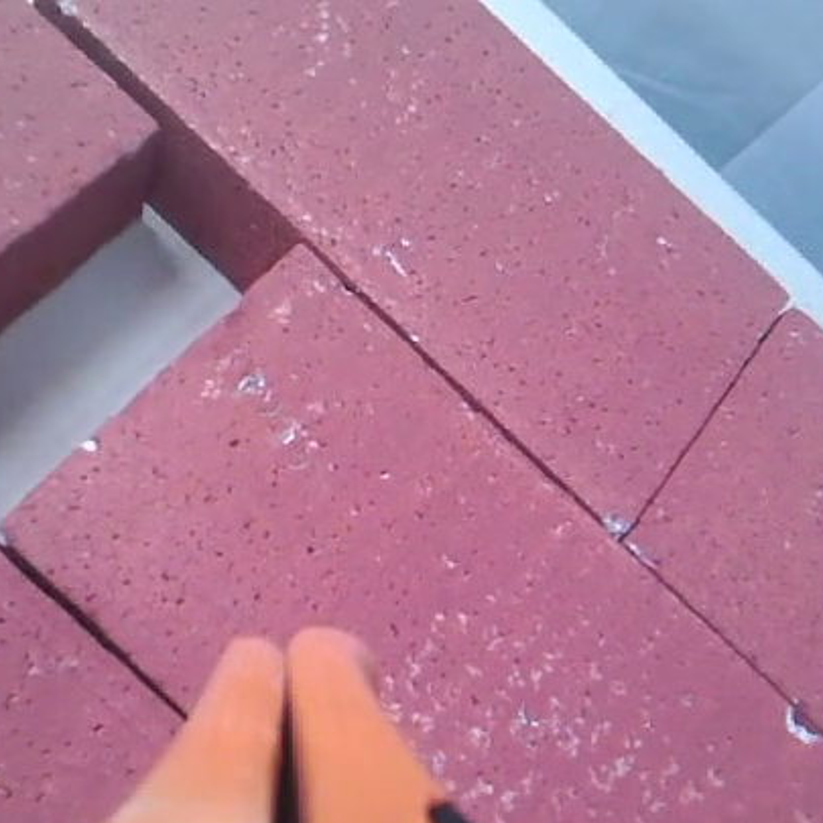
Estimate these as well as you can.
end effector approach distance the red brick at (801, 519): 18 centimeters
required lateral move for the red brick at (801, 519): Right
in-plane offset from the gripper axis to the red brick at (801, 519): 16 centimeters to the right; 6 centimeters down
